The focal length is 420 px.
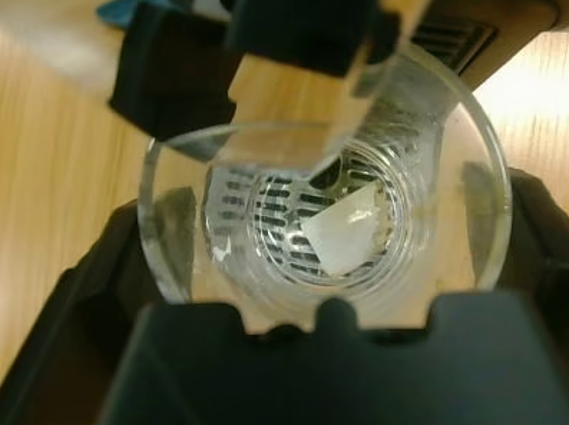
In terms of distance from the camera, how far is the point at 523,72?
0.581 ft

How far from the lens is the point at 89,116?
20.6 centimetres

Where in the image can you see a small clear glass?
(326,215)

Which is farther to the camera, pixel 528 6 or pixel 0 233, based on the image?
pixel 0 233

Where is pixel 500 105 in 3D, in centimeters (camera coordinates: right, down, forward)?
(9.6, -4.8, 17.9)

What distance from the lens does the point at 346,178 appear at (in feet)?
0.497

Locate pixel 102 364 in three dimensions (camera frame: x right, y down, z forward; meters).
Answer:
(-0.035, 0.029, 0.087)

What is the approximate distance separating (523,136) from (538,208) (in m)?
0.106

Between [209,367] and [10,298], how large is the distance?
20.1 centimetres

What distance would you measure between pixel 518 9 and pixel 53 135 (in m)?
0.202

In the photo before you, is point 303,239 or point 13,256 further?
point 13,256

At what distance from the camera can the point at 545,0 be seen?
62 mm

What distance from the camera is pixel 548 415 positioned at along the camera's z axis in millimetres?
41

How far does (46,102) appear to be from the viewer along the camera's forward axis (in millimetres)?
208

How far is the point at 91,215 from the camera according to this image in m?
0.206

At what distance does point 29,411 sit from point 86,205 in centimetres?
15.1

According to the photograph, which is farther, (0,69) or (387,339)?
(0,69)

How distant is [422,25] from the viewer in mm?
77
